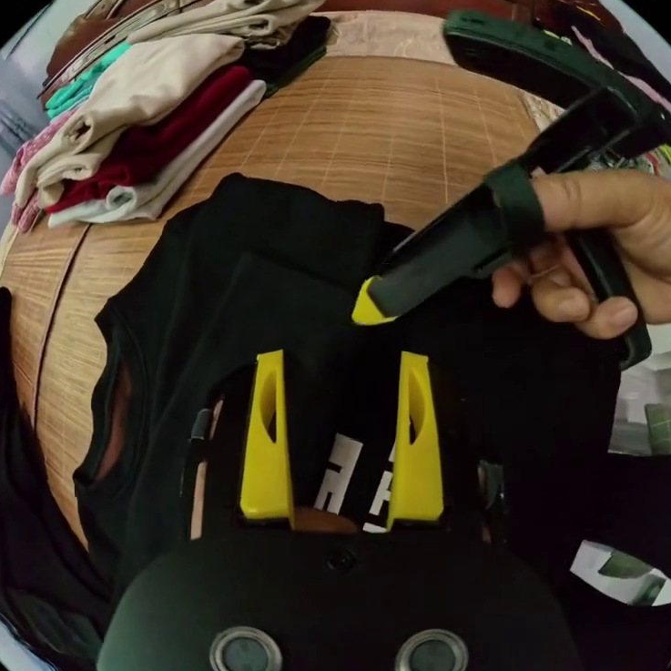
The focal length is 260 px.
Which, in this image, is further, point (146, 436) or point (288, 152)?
point (288, 152)

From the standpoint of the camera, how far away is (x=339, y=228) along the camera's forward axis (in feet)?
0.703

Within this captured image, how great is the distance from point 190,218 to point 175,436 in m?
0.216

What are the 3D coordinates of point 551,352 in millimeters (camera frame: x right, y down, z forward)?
(201, 11, 190)

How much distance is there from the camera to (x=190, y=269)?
0.211 meters

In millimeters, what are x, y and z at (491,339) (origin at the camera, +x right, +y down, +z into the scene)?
(133, 1, 197)

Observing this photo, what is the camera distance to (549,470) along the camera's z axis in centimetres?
16.9

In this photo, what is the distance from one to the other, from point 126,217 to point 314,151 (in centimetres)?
25.6

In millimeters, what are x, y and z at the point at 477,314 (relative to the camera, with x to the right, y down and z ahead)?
(121, -20, 200)

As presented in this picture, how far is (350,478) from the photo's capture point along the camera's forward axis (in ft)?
0.607

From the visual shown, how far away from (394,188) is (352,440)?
0.259m

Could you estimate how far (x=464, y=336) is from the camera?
0.654 feet

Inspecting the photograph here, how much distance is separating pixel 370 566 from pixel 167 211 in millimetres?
399

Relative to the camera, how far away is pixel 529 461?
174 millimetres

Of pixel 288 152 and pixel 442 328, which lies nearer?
pixel 442 328

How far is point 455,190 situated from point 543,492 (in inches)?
12.82

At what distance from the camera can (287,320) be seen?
0.201m

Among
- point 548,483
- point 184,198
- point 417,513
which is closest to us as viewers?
point 417,513

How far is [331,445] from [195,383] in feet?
0.412

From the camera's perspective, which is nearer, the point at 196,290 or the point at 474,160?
the point at 196,290

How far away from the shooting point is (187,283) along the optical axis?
21.0 cm

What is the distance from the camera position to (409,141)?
277 mm

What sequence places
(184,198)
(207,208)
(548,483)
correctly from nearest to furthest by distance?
1. (548,483)
2. (207,208)
3. (184,198)
